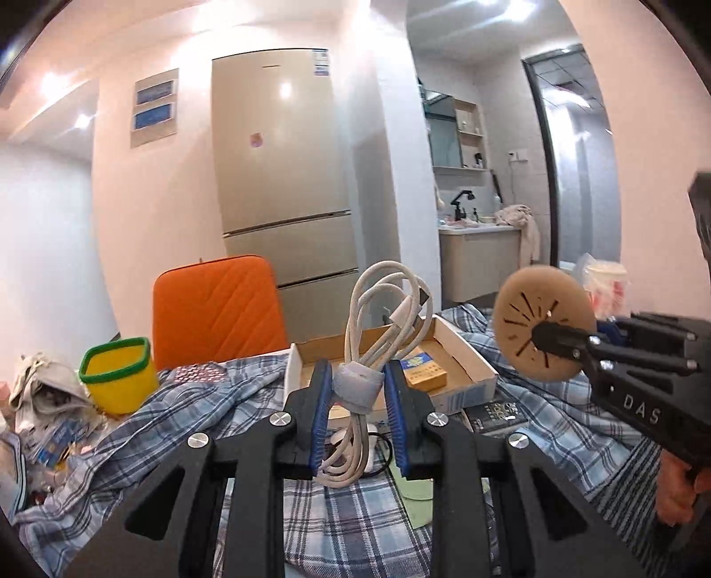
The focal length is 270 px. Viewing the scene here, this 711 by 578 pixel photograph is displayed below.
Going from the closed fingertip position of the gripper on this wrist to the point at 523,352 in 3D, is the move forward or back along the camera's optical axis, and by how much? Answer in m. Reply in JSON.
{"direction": "forward", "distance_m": 0.030}

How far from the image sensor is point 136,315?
4.183ft

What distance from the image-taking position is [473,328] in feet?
1.530

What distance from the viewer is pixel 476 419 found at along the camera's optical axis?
9.50 inches

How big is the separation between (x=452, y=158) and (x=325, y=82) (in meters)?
1.169

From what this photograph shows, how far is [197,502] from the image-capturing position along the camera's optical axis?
0.138ft

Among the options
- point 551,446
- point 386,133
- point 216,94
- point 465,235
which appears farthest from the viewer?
point 465,235

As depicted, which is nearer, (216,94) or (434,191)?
(216,94)

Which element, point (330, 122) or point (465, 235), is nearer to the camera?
point (330, 122)

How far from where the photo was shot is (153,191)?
1.155 metres

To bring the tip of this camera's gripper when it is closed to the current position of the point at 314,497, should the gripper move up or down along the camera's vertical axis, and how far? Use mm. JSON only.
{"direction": "down", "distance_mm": 145}

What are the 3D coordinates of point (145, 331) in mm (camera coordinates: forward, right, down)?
(1318, -1286, 214)

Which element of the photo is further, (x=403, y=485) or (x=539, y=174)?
(x=539, y=174)

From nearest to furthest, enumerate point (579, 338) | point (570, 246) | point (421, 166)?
point (579, 338) → point (421, 166) → point (570, 246)

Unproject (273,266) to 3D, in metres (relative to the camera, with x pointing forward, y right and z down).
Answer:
(1.029, -0.315, -0.116)

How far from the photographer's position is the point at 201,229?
1.322 m

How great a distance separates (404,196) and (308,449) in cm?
129.6

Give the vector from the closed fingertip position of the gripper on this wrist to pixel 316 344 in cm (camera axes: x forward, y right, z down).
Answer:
(29.1, -5.9, 4.0)

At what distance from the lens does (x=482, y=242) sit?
1441 mm

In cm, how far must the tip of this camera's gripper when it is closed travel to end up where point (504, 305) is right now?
11.0

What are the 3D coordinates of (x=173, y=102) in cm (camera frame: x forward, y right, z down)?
(103.4, -106.9, -114.6)

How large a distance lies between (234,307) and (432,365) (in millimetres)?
415

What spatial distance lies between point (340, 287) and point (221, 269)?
0.640m

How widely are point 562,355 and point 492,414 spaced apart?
0.152m

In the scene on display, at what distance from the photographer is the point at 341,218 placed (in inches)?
42.44

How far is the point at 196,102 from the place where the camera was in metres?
1.091

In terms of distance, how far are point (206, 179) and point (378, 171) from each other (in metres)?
0.946
